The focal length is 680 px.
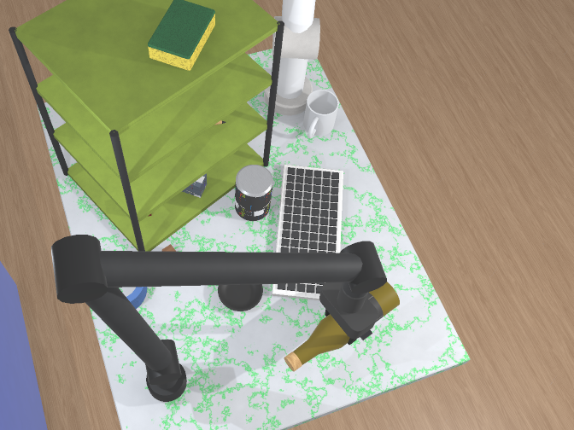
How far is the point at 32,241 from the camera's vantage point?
229.1 centimetres

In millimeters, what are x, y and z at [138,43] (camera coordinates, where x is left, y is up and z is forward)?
(232, 269, 1069)

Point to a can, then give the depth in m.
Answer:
(253, 192), 1.323 m

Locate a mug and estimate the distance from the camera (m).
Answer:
(321,106), 1.546 m

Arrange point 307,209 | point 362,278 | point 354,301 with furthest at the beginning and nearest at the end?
1. point 307,209
2. point 354,301
3. point 362,278

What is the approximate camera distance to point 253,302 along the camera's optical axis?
132.4 cm

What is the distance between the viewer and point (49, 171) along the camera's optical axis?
7.947 ft

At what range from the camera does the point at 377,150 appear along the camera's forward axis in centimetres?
258.5

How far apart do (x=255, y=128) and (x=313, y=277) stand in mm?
506

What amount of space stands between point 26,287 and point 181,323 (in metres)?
1.12

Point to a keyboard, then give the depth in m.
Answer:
(308, 219), 1.411 m

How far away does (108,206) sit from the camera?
1.39 m

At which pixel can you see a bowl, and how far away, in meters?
(240, 296), 1.332 meters

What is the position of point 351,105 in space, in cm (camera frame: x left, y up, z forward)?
(-25.2, 42.8, 267.7)

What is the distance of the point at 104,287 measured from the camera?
74.5 centimetres

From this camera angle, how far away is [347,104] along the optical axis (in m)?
2.68

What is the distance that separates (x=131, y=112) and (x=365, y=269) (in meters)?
0.41

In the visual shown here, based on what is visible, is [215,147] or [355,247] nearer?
[355,247]

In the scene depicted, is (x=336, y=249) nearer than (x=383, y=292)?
No

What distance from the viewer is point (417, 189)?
2.52m

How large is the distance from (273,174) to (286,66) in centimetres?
22.9
